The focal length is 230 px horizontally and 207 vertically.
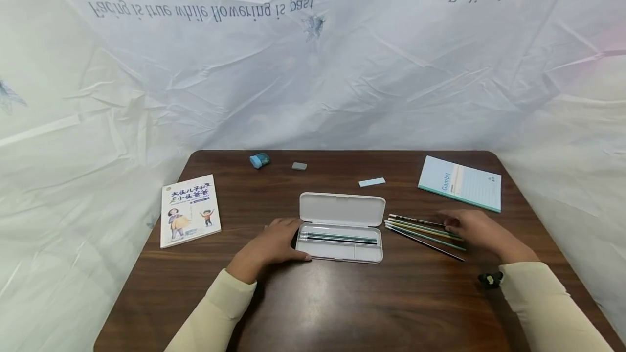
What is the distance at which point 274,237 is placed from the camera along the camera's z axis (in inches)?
17.87

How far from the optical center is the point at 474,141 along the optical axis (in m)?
0.68

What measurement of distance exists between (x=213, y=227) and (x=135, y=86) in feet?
1.33

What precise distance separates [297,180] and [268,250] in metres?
0.29

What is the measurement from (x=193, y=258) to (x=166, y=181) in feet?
0.94

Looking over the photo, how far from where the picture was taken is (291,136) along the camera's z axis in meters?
0.70

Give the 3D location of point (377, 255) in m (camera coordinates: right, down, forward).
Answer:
(0.151, 0.208, 0.522)

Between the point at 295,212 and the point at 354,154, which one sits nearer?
the point at 295,212

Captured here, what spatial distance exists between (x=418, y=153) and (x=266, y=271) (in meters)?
0.59

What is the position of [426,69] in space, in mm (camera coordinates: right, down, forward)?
(240, -247, 477)

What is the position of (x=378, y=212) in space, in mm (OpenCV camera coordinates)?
(158, 101, 541)

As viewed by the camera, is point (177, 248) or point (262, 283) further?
point (177, 248)

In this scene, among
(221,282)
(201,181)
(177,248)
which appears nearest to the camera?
(221,282)

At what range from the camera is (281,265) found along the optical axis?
52.2 centimetres

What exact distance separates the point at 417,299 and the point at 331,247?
0.21 m

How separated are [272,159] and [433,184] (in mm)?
493

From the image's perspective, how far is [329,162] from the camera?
2.395 ft

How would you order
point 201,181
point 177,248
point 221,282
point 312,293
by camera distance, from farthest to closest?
point 201,181
point 177,248
point 312,293
point 221,282

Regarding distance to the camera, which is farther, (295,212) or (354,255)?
(295,212)

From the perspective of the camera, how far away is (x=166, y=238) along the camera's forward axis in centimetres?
56.4

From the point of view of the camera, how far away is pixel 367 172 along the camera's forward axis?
0.70 meters

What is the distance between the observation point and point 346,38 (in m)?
0.46

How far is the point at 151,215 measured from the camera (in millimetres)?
626
